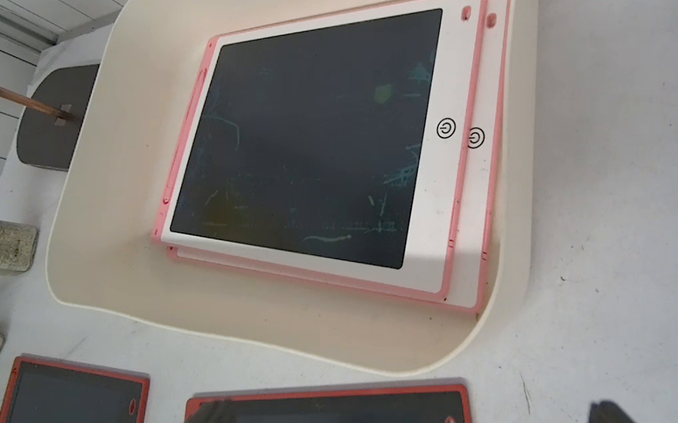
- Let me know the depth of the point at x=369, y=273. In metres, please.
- 0.278 m
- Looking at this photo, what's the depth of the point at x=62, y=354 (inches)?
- 19.2 in
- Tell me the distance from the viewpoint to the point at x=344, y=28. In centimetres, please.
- 33.9 cm
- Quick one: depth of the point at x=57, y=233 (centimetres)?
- 38.7 cm
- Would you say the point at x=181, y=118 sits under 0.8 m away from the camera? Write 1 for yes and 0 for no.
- 1
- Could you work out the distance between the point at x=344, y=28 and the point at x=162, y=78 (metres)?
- 0.204 m
